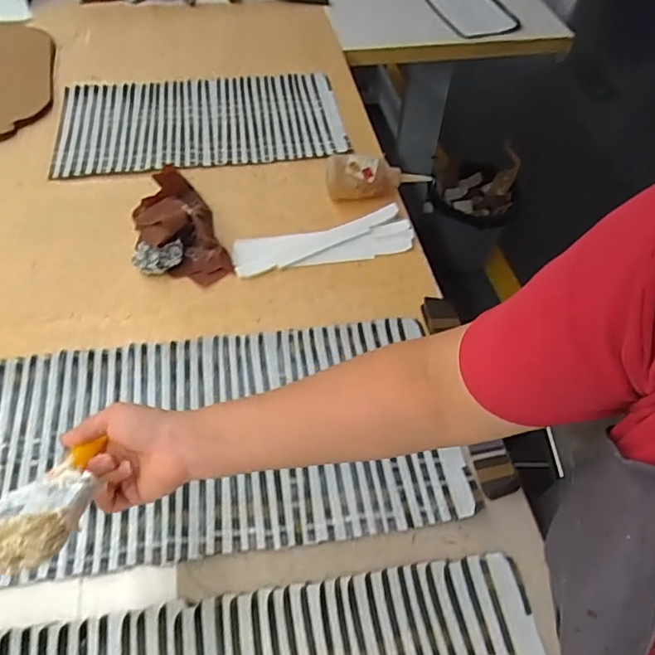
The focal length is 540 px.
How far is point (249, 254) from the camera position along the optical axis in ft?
2.488

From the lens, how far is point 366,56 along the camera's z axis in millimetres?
1120

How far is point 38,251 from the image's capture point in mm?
768

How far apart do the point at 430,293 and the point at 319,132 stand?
1.247 feet

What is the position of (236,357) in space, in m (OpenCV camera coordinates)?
(-0.113, 0.038, 0.669)

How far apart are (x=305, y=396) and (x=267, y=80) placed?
0.784m

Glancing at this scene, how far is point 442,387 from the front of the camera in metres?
0.379

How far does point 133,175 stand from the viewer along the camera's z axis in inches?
33.77

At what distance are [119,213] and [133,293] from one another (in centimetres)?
16.4

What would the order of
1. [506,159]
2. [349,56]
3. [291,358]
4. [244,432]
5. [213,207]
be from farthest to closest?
[506,159] > [349,56] > [213,207] > [291,358] > [244,432]

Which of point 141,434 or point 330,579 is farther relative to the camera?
point 330,579

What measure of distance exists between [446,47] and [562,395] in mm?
1014

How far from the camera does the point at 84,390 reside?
2.085 feet

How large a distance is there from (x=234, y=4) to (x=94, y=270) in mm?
788

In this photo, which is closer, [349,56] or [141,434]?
[141,434]

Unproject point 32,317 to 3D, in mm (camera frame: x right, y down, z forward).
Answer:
(-382, -13, 700)

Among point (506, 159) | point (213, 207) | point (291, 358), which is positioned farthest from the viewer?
point (506, 159)

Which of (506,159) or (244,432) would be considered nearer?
(244,432)

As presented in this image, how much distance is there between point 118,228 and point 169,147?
0.196 metres

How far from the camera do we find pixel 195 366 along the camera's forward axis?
0.662 meters

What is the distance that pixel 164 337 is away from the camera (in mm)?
679

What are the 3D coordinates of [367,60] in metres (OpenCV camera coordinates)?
(0.085, -0.563, 1.141)

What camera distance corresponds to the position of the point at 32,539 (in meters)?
0.327
